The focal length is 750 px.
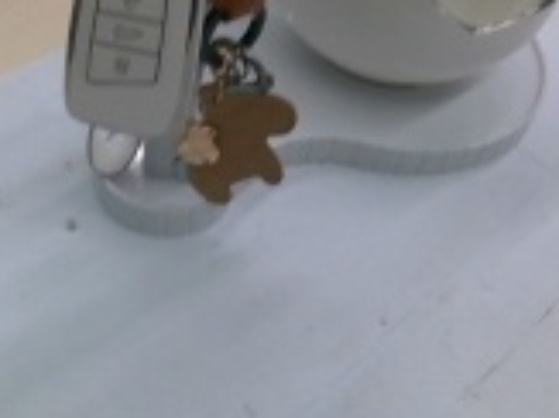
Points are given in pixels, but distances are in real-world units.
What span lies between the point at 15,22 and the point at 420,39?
22.1 centimetres

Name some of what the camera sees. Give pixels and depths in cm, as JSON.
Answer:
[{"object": "silver car key fob", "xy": [135, 32], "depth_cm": 21.7}, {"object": "brown bear charm", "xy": [238, 142], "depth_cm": 27.3}]

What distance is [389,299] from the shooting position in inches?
11.80

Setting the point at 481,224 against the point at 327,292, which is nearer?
the point at 327,292

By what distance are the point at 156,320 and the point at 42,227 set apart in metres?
0.061

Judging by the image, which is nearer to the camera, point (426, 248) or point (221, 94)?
point (221, 94)

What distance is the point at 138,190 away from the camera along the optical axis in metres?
0.293

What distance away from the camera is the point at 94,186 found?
306 millimetres

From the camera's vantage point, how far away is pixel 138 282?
0.282 meters

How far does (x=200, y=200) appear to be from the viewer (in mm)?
297

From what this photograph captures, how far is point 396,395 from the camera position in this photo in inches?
10.79

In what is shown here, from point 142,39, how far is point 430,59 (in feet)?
0.473

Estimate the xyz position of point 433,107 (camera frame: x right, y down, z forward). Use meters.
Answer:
(0.070, -0.047, 0.356)

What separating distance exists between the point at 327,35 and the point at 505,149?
0.340ft

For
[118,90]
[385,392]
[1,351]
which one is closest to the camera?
[118,90]

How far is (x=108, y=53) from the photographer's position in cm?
22.2

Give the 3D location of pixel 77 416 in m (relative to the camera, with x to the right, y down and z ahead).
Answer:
(-0.068, 0.069, 0.245)

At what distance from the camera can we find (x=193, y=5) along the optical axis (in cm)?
21.3
